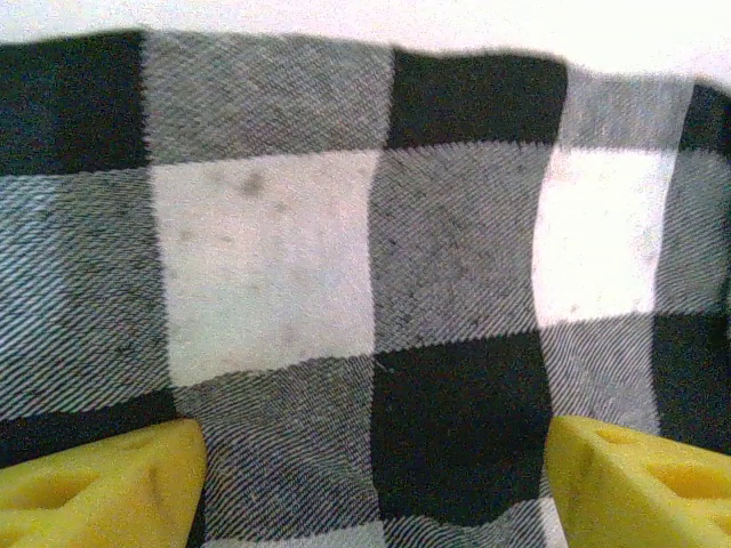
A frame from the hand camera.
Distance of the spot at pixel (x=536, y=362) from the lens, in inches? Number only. 4.3
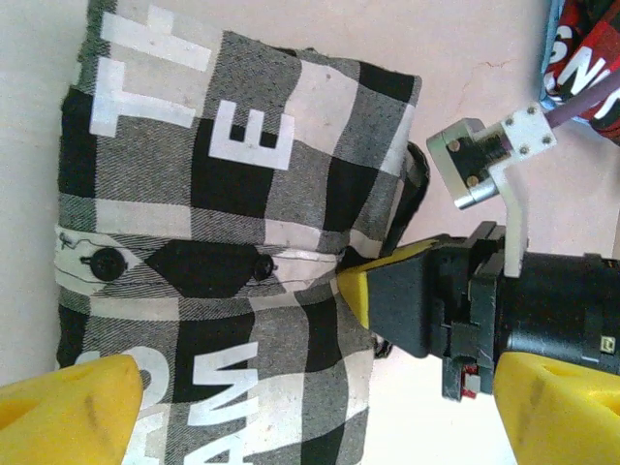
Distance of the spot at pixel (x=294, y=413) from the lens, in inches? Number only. 7.9
